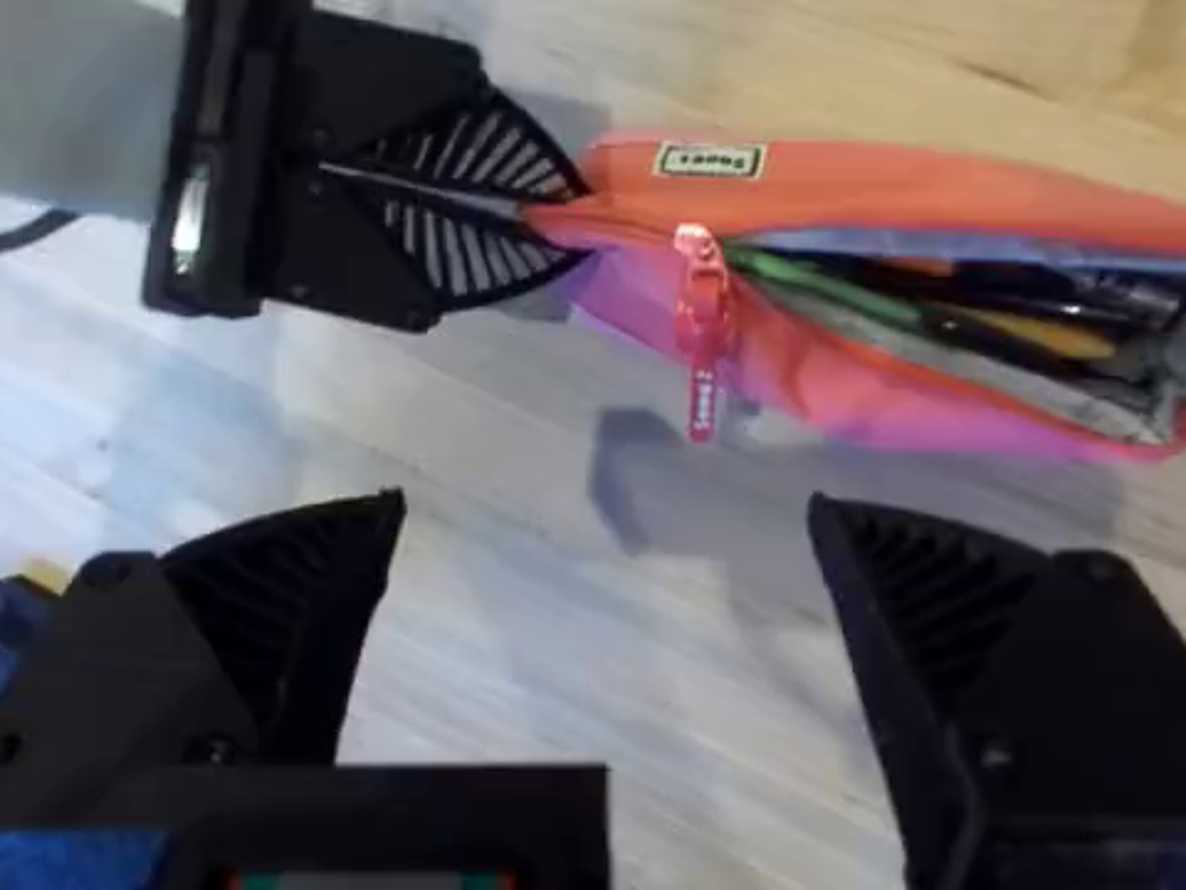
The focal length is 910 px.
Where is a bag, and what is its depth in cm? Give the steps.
Pixel: (950, 300)
Opposite edges: (899, 448), (917, 150)
Size in pixels = √((917 − 899)² + (448 − 150)²) = 299 px
Actual size ≈ 9.8 cm
Depth = focal length × actual size / size in pixels = 910 × 9.8 / 299 = 29.8 cm
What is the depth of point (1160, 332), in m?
0.281
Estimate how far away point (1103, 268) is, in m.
0.270
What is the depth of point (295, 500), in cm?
42.6
